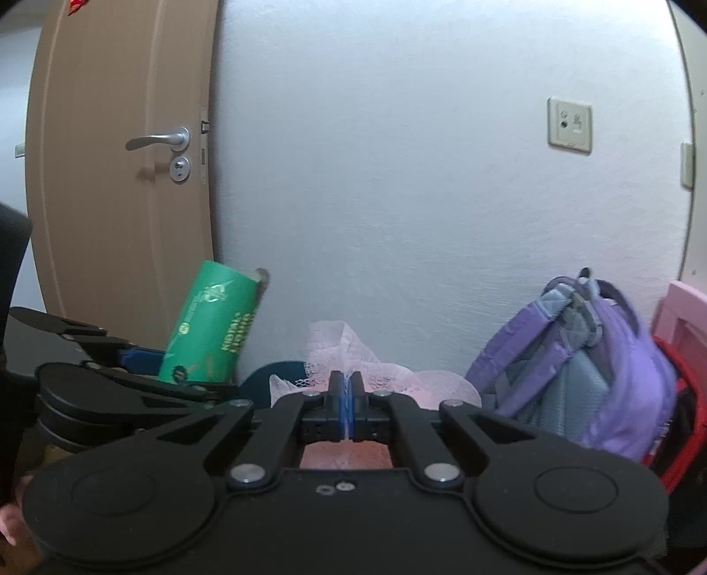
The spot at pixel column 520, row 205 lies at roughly 48.3 cm from the camera.
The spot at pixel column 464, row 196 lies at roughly 51.6 cm from the camera.
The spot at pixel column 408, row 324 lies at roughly 63.4 cm from the camera.
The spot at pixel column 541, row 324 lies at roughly 38.6 cm from the camera.
